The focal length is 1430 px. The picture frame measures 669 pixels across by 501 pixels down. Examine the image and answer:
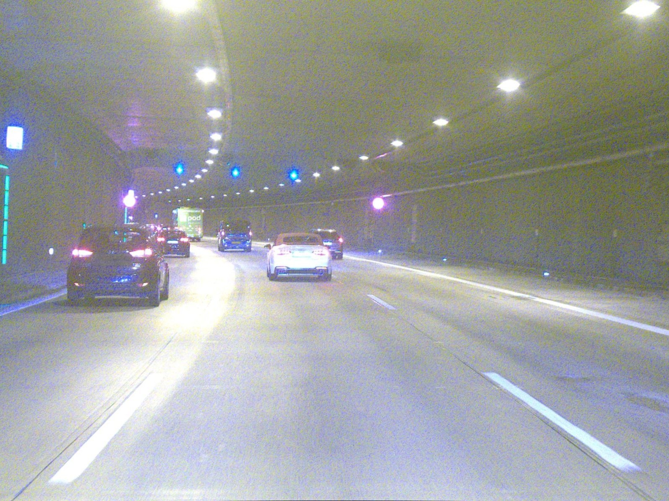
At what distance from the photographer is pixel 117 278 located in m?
25.9

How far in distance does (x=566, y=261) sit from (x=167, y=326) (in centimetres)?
2698

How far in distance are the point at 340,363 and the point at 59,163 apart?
26594 millimetres

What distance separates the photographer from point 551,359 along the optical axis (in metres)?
17.2

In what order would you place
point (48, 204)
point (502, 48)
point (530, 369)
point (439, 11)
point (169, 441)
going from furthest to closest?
point (48, 204), point (502, 48), point (439, 11), point (530, 369), point (169, 441)

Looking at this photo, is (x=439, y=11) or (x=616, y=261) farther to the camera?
(x=616, y=261)

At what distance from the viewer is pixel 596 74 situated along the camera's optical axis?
30301mm

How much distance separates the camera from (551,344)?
64.0 feet

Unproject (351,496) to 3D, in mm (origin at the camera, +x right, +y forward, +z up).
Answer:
(98, 8267, -1410)

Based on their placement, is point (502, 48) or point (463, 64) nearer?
point (502, 48)

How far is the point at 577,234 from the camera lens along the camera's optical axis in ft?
151

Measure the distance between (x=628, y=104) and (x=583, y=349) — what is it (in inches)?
747

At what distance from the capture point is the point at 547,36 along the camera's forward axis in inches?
981

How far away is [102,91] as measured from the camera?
131 ft

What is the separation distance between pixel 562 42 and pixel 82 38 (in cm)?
941

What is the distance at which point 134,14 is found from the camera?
80.6 feet

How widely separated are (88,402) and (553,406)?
409 centimetres

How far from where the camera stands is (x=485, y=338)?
66.7ft

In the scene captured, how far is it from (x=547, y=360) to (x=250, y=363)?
359cm

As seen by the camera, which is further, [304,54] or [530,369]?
[304,54]

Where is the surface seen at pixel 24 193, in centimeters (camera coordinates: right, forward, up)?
(-768, 3542, 140)

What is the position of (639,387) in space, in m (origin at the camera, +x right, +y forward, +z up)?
(3.02, 14.21, -1.35)

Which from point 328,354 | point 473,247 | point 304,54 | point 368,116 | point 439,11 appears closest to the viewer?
point 328,354
